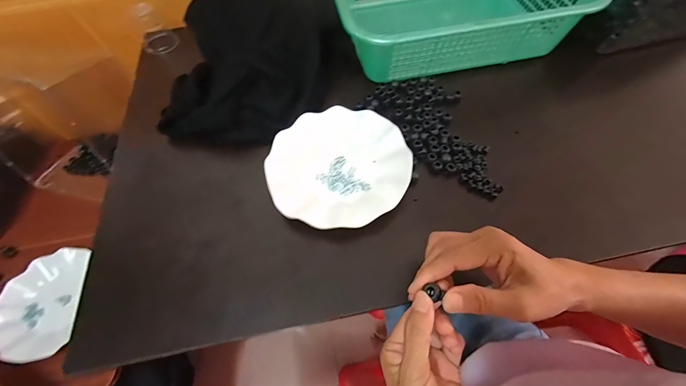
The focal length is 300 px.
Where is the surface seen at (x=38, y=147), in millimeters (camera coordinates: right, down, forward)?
(-676, -102, 663)

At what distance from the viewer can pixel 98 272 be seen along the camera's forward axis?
348mm

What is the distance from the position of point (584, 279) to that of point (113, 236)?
508 mm

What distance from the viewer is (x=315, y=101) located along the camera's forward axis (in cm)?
43.6

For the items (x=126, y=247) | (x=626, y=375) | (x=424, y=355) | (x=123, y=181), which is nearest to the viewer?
(x=424, y=355)

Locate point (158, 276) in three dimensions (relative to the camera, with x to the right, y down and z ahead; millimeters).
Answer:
(-214, 97, 346)

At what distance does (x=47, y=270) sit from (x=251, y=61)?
1.836ft

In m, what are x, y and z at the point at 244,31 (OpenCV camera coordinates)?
(-0.143, -0.234, 0.433)

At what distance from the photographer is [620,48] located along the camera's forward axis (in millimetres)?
496

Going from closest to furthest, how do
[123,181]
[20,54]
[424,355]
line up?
1. [424,355]
2. [123,181]
3. [20,54]

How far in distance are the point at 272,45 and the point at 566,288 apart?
0.457 m

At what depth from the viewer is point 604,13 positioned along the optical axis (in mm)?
450

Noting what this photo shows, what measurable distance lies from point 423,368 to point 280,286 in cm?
17.6

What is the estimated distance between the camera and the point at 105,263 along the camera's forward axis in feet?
1.163

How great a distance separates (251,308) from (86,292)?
0.195 m

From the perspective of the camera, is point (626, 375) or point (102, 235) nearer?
point (626, 375)

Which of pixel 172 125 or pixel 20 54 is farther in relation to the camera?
pixel 20 54

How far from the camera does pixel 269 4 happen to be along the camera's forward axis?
0.451 meters

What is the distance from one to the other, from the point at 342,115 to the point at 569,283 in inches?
12.75

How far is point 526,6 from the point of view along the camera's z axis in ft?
1.790

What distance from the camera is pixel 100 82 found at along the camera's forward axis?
0.645 m

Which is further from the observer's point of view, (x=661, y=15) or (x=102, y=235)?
(x=661, y=15)

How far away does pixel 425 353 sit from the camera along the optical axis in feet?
0.743
